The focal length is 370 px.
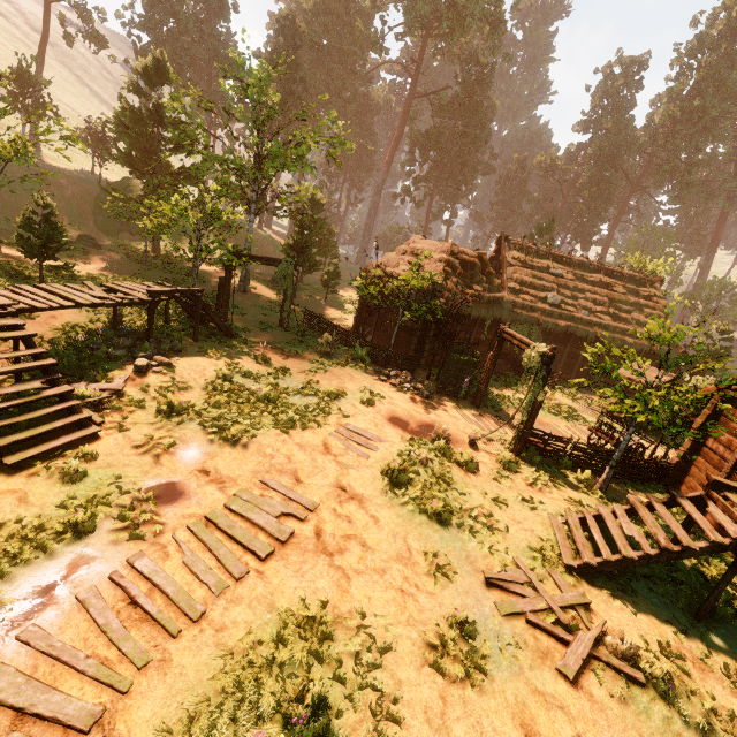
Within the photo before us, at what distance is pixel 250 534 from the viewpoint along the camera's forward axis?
6.64 meters

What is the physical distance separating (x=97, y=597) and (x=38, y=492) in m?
2.70

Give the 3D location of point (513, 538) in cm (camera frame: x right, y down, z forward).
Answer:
(324, 381, 827)

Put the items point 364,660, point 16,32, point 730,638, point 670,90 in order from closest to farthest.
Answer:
point 364,660 → point 730,638 → point 670,90 → point 16,32

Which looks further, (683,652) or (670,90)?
(670,90)

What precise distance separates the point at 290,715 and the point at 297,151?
23.2m

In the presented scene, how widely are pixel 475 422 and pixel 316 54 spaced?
56.6 m

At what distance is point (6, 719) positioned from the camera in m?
3.82

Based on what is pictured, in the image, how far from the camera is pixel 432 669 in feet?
17.4

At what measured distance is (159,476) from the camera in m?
7.58

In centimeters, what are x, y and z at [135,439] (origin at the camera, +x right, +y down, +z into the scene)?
(-528, 161, 835)

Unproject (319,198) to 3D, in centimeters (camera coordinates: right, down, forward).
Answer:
(-468, -1625, 3525)

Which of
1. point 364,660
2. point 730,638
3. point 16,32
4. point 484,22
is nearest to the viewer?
point 364,660

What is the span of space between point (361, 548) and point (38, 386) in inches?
293

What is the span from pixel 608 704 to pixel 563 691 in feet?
2.29

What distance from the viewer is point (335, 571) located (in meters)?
6.46

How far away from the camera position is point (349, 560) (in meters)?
6.76

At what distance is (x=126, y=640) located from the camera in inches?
184

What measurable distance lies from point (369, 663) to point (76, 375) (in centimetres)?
970

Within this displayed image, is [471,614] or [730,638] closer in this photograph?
[471,614]

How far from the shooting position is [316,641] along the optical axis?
5207 millimetres

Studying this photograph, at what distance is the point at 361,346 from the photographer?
18.7 metres

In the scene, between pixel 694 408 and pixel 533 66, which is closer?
pixel 694 408
